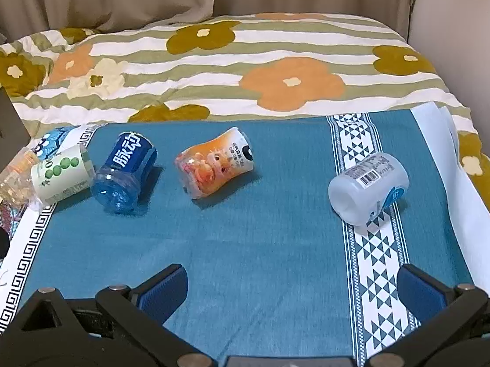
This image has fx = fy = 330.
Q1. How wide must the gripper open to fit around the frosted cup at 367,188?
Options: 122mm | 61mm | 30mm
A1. 61mm

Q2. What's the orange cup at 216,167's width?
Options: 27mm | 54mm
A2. 54mm

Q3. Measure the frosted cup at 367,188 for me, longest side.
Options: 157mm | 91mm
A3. 91mm

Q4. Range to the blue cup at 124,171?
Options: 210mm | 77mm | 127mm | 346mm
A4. 346mm

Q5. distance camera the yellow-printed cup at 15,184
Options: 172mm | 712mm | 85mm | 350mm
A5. 350mm

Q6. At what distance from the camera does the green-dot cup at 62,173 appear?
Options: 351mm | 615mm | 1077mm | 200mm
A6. 351mm

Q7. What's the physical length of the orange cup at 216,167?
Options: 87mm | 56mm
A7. 87mm

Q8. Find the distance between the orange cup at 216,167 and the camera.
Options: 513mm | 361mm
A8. 361mm

